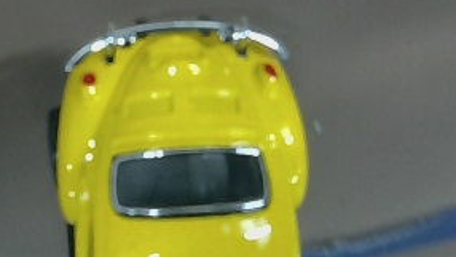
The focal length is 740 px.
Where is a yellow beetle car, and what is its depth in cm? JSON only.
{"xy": [182, 158], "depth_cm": 13.0}
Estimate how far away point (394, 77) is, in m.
0.19
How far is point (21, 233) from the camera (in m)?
0.20
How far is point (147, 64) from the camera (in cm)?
13.7
